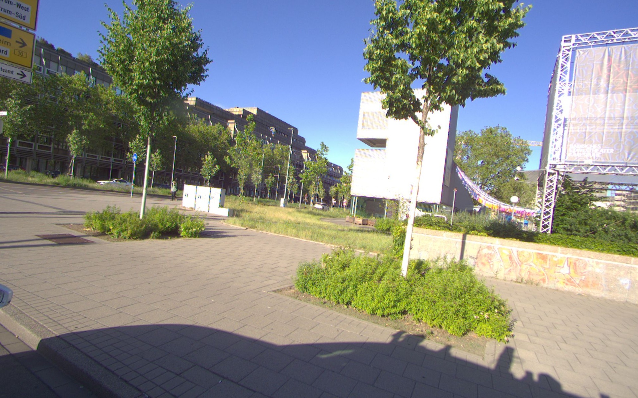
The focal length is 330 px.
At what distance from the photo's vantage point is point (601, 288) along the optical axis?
696 cm

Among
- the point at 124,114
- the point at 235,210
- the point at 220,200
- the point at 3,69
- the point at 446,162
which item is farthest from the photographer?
the point at 124,114

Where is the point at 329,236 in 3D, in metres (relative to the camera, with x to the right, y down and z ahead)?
(0.31, 0.95, 11.19)

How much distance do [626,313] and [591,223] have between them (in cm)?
810

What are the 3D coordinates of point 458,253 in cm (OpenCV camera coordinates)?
(351, 111, 838)

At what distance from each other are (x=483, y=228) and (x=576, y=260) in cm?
593

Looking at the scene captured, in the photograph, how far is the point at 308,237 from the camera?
10929 millimetres

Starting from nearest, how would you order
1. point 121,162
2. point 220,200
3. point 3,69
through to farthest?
point 3,69 < point 220,200 < point 121,162

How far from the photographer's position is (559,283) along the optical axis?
7.31 meters

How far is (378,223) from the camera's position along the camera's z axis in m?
24.4

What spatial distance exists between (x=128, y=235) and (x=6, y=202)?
8825 millimetres

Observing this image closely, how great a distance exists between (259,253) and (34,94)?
5917cm

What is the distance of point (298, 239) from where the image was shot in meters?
10.8

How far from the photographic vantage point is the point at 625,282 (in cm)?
679

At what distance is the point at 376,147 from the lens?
39331 millimetres

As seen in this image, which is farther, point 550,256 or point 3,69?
point 3,69

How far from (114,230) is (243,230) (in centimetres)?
451

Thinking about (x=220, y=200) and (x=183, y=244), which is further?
(x=220, y=200)

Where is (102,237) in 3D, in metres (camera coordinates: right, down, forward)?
(-5.07, 0.66, 7.61)

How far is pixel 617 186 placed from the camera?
1586cm

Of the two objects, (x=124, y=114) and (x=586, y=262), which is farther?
(x=124, y=114)

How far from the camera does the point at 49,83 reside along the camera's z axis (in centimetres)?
4662

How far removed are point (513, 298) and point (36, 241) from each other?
9.26 meters
